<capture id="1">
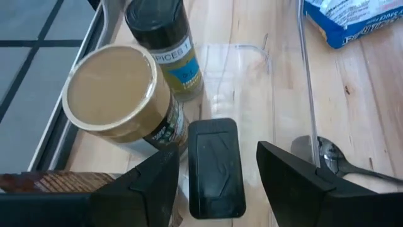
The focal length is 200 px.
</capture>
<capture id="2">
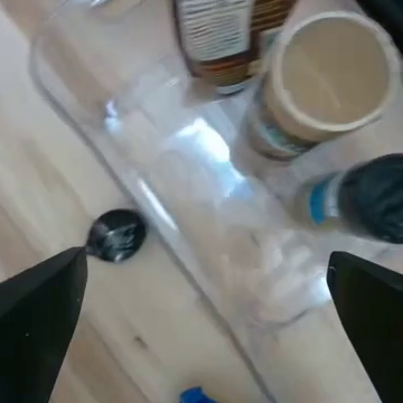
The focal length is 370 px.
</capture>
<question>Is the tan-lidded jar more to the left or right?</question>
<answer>right</answer>
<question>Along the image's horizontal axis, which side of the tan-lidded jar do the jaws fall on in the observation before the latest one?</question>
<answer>right</answer>
